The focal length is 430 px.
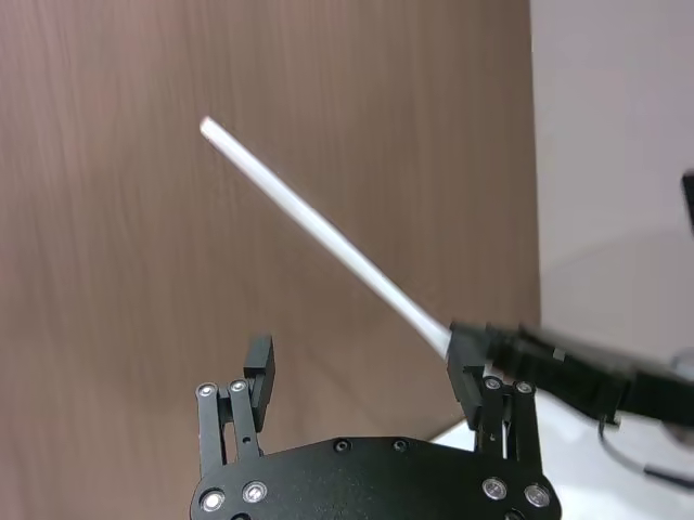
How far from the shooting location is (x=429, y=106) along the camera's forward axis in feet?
1.853

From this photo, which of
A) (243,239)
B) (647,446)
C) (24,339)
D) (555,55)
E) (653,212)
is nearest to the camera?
(24,339)

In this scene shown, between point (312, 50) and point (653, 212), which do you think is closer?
point (312, 50)

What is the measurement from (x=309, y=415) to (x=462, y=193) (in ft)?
1.216

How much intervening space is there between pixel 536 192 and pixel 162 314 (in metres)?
0.650

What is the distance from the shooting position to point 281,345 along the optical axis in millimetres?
435

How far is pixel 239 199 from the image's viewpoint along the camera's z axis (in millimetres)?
398

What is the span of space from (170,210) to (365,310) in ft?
0.811

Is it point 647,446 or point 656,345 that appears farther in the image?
point 656,345

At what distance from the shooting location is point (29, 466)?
0.306 metres

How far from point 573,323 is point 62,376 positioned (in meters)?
0.740

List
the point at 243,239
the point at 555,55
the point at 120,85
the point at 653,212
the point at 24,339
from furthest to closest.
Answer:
the point at 555,55, the point at 653,212, the point at 243,239, the point at 120,85, the point at 24,339

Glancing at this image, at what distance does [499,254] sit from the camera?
68.5 cm

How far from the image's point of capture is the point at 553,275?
75.1 centimetres

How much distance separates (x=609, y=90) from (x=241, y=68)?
56.0 cm

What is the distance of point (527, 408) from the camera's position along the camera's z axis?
13.8 cm

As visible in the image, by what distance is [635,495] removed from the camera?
46.3 cm

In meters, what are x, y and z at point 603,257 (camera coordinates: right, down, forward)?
(0.416, -0.008, 0.684)

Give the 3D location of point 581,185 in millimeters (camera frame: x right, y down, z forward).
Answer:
(385, -125, 691)

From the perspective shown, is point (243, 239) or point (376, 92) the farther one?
point (376, 92)

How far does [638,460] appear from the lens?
51.9 cm

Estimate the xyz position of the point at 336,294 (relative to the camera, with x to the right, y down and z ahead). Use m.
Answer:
(-0.010, 0.036, 0.477)

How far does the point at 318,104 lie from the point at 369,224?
14.6cm
